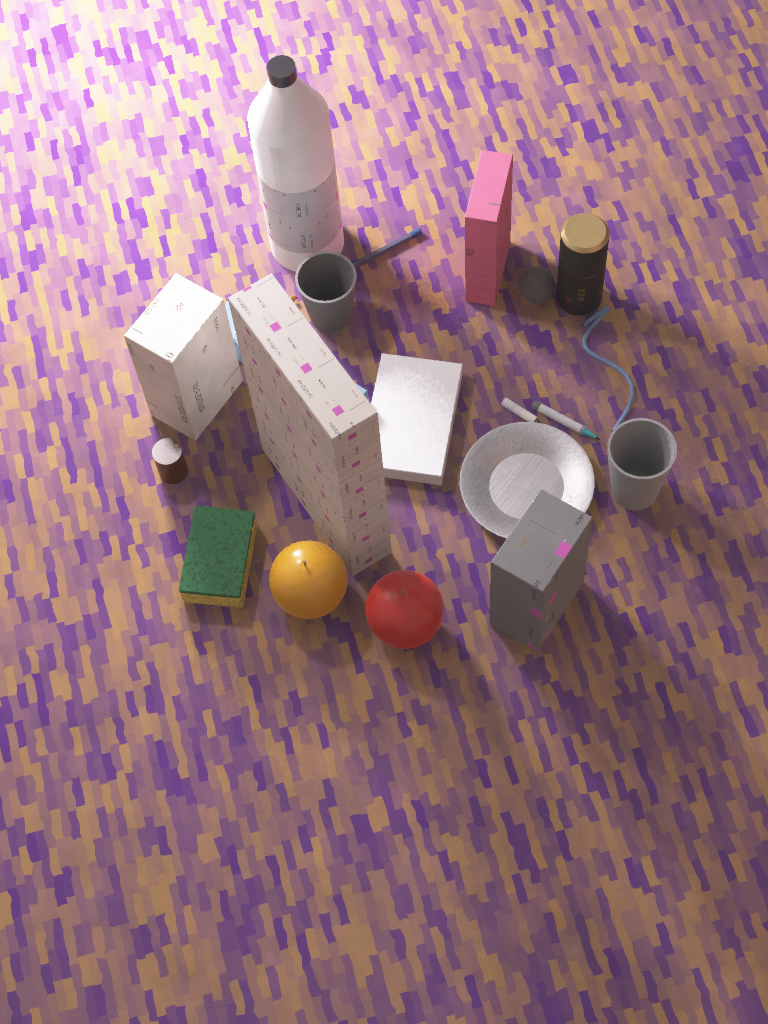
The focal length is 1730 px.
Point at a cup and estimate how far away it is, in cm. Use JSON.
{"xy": [641, 458], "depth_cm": 187.8}
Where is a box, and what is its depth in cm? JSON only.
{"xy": [416, 415], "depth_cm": 192.0}
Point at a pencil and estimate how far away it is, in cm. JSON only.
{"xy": [388, 247], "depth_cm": 203.7}
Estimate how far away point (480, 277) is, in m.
1.957
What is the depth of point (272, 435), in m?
1.836
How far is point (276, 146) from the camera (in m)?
1.829
